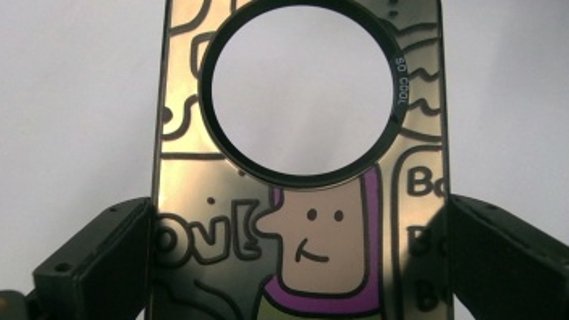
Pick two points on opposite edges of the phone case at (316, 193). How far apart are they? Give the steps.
Physical size: about 7.0 cm
Endpoints: (152, 193), (445, 193)
Apparent size = 445 - 152 = 293 px
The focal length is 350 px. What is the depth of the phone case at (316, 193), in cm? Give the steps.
Distance from the camera = focal length * physical size / apparent size = 350 * 7.0 / 293 = 8.4 cm
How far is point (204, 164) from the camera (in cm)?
8.4
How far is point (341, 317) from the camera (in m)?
0.08
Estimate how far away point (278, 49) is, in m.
0.25
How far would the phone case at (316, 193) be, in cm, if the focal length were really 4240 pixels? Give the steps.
Distance from the camera = focal length * physical size / apparent size = 4240 * 7.0 / 293 = 101.3 cm
